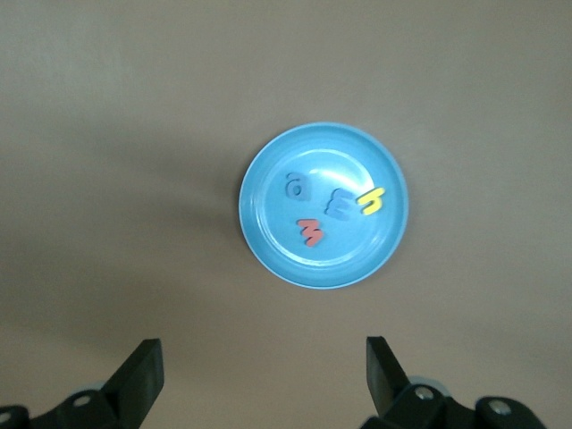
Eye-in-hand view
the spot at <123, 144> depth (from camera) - 427 mm
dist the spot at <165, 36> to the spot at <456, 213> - 409 mm
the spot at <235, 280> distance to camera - 449 mm
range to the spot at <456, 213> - 423 mm
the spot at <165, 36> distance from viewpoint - 405 mm
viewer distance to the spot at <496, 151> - 409 mm
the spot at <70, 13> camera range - 406 mm
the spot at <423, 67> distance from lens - 398 mm
